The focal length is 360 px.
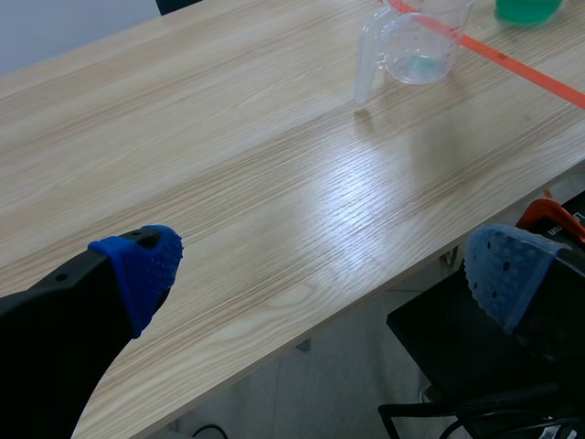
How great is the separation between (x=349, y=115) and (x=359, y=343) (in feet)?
2.486

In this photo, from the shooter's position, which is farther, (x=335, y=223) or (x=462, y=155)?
(x=462, y=155)

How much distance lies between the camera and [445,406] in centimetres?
44.3

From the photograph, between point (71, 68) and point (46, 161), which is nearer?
point (46, 161)

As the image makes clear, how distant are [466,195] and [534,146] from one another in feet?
0.301

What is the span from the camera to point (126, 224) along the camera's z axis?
34.5cm

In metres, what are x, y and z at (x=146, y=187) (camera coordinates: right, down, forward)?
(-0.153, -0.040, 0.369)

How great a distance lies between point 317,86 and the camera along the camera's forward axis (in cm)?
43.3

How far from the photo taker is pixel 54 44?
2.232ft

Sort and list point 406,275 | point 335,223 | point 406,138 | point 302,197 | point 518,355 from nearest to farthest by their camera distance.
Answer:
point 406,275 → point 335,223 → point 302,197 → point 406,138 → point 518,355

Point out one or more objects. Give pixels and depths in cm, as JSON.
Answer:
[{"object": "table", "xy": [228, 165], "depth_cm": 37.2}]

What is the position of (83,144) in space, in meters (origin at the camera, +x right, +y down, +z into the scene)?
(-0.252, -0.099, 0.424)

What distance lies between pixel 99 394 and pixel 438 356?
1.303 ft

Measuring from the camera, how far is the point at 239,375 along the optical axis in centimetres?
25.4

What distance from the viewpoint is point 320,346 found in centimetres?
100.4

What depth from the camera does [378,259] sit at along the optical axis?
29.1cm

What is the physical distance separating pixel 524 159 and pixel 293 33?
13.93 inches

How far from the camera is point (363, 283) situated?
0.280 m
